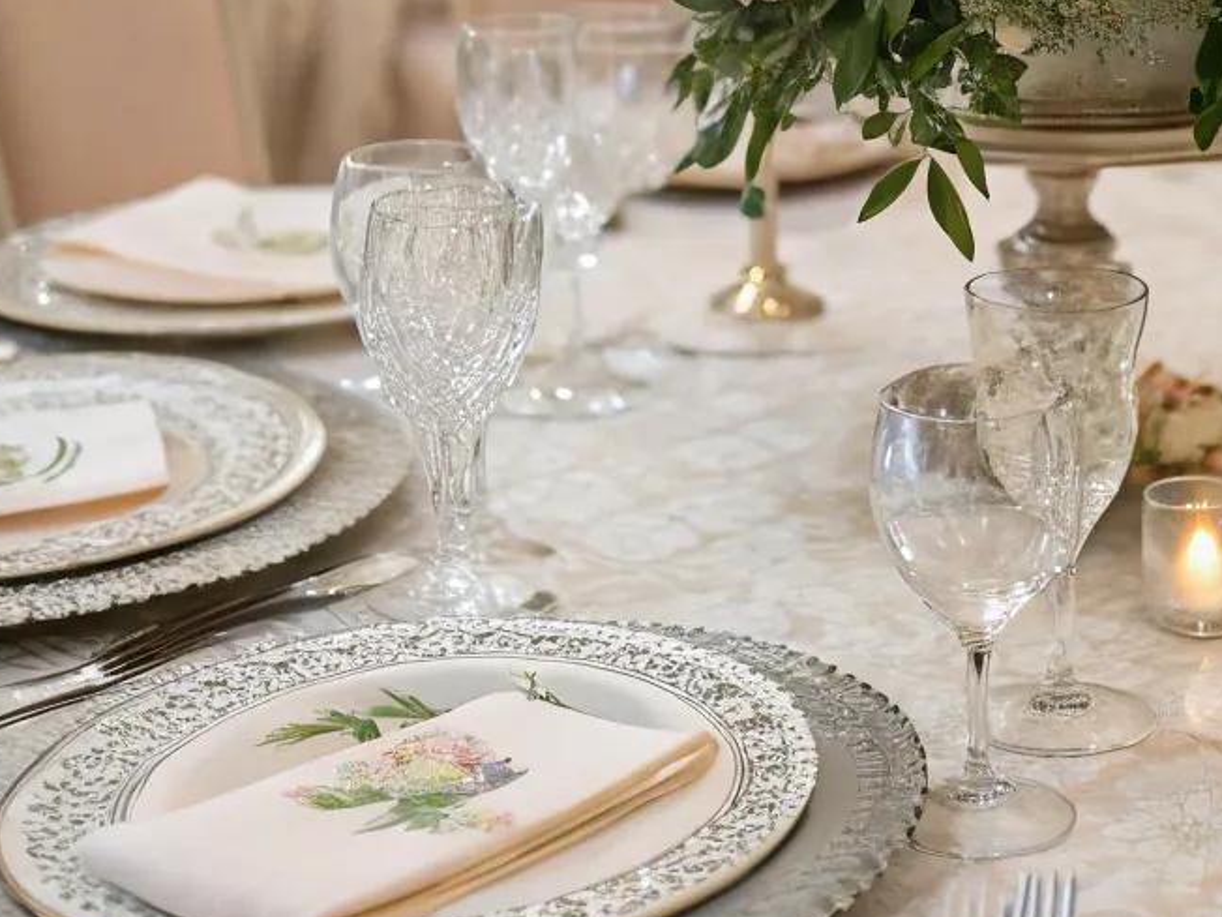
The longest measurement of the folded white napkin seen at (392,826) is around 0.2m.
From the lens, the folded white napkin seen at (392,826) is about 1.7m away.
